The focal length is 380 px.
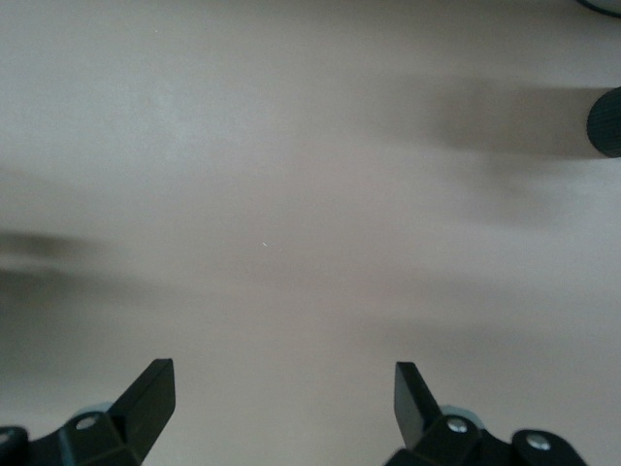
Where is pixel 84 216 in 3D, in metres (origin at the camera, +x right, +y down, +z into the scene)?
(-0.344, -0.026, 0.562)

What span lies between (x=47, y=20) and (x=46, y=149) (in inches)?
7.05

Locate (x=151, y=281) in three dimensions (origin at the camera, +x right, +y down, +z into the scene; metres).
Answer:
(-0.246, 0.071, 0.572)

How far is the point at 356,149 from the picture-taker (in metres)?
0.54

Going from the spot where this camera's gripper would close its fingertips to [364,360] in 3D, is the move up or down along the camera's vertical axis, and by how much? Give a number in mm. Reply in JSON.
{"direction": "down", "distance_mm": 135}

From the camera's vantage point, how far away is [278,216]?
552 millimetres

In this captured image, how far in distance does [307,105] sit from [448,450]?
0.50 m

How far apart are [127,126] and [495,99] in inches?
20.69

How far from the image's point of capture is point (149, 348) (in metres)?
0.59

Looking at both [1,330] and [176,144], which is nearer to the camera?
[176,144]

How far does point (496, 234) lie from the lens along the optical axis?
545mm

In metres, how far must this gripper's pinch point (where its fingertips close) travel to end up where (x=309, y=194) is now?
0.40

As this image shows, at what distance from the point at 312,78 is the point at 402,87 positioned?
126 mm

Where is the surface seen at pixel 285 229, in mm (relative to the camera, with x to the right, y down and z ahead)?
(-40, -7, 554)

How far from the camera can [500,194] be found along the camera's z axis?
538mm

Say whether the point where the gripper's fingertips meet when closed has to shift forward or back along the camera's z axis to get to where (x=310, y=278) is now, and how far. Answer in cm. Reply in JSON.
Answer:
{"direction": "forward", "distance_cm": 39.9}

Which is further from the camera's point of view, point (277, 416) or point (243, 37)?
point (277, 416)

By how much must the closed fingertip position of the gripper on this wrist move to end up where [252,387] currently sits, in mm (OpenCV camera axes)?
(-84, 182, 426)

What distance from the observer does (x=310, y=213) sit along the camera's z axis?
55.0 cm

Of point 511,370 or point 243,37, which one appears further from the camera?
point 511,370

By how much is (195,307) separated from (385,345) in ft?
0.97

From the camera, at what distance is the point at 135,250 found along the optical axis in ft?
1.86

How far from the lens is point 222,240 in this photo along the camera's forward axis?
56.0 centimetres

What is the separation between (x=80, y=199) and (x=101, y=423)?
546 millimetres

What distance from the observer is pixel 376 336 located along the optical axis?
572mm
